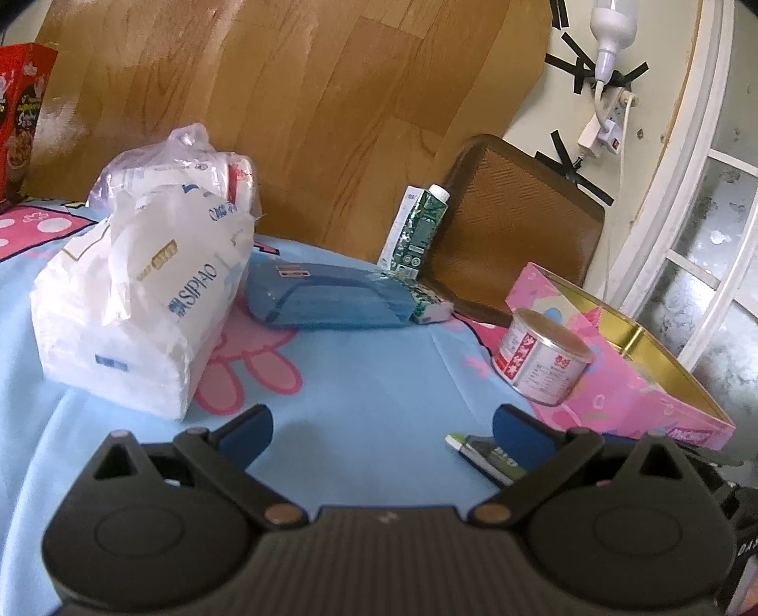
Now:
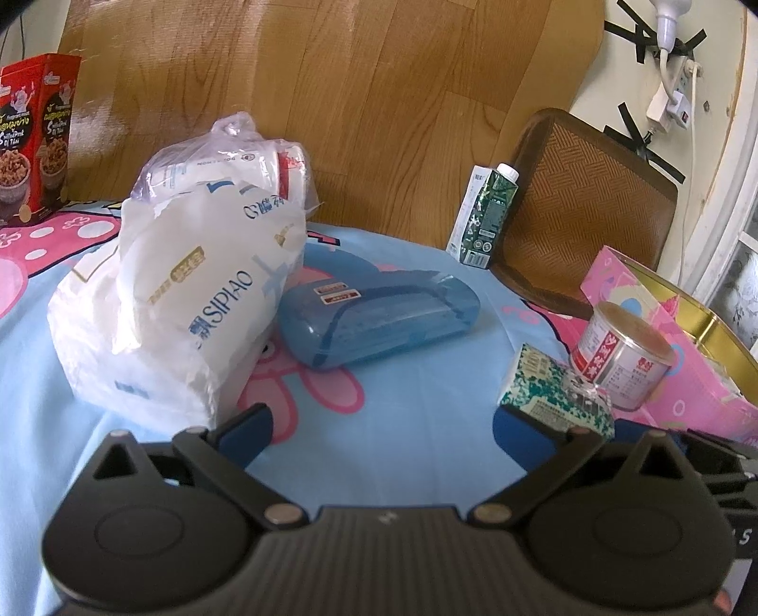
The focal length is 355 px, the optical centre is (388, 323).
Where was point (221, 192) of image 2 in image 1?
[192, 193]
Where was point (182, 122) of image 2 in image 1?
[140, 128]
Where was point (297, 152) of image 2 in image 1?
[246, 165]
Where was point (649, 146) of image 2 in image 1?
[579, 170]
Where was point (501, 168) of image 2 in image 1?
[433, 189]
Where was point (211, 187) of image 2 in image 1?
[185, 188]
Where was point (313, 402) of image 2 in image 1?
[261, 386]
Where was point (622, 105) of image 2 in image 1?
[554, 133]
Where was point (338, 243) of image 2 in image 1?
[277, 252]
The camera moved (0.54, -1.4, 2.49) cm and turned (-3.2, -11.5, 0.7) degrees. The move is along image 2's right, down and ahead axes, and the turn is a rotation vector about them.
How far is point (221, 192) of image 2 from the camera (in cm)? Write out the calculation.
In image 1: (192, 193)
Lens distortion: too large to triangulate
Depth by eye ~ 14.4 cm
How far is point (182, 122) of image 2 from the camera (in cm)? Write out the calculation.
In image 1: (140, 128)
Lens distortion: too large to triangulate
Depth by eye ~ 33.1 cm
